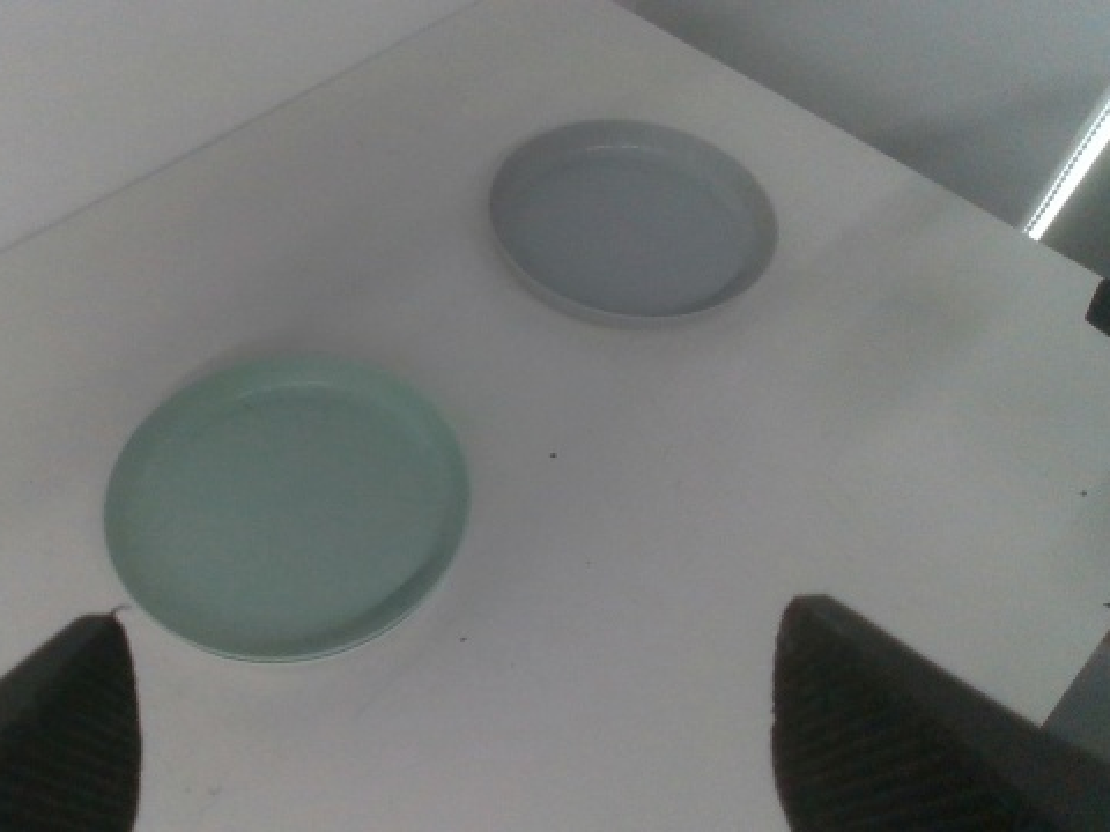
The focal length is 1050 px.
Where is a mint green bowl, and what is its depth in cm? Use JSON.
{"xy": [285, 507], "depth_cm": 57.0}
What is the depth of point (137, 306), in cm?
66.7
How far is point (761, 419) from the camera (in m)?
0.602
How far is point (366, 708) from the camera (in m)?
0.503
